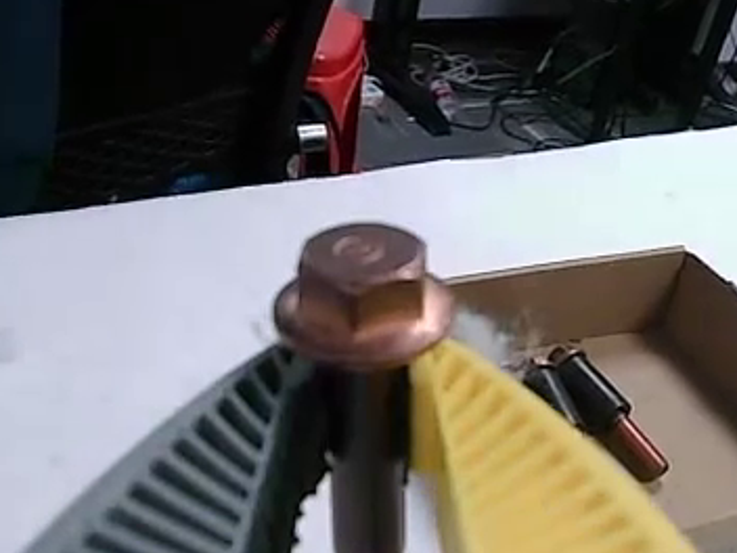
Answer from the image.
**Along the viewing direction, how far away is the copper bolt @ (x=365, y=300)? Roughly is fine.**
4 inches.

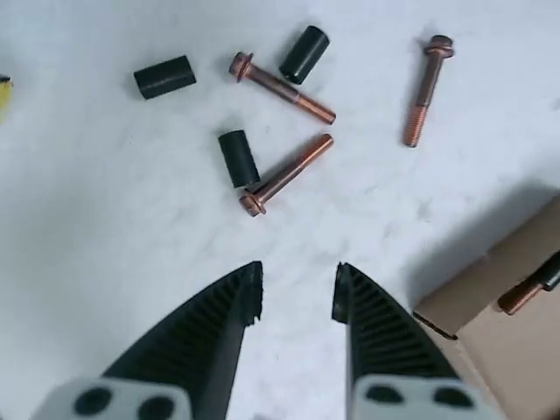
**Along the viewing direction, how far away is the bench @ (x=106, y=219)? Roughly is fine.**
10 inches.

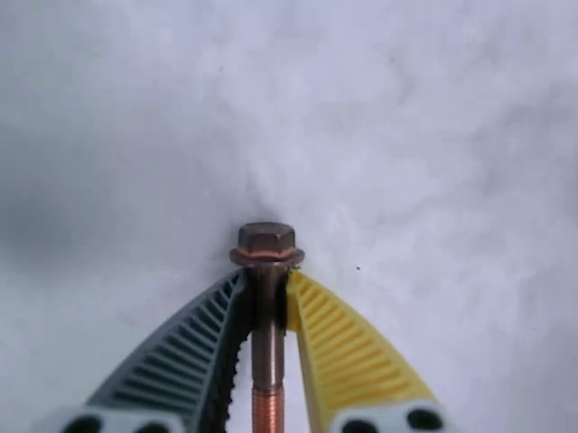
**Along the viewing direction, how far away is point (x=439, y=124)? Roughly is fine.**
4 inches.

